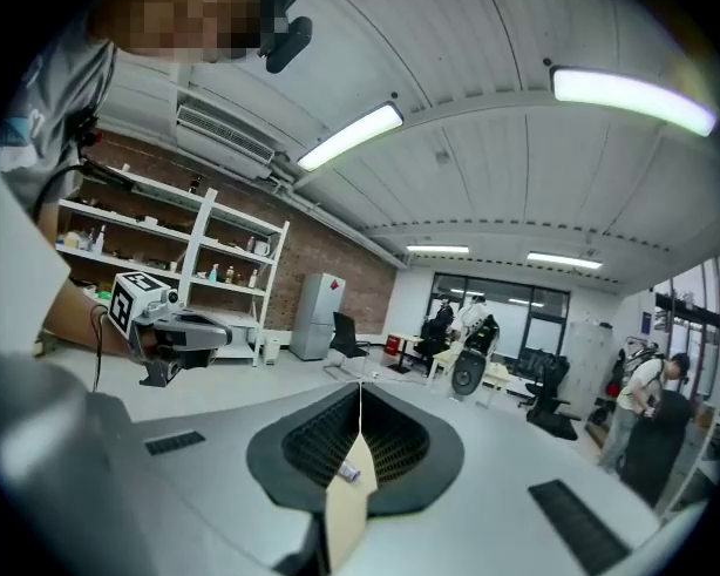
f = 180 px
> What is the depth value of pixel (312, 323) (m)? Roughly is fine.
approx. 2.9 m
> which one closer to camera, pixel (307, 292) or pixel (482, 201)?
pixel (482, 201)
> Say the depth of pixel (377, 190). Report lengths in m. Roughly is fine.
approx. 2.6 m
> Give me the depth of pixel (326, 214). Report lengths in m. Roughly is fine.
approx. 3.0 m
